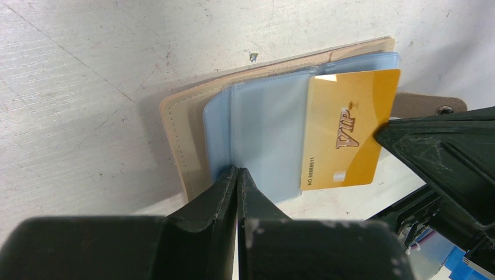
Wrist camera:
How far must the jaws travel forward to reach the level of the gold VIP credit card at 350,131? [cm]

3 centimetres.

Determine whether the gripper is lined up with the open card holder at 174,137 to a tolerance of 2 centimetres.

No.

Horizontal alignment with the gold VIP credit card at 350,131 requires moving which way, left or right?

Right.

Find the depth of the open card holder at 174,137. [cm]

13 centimetres.

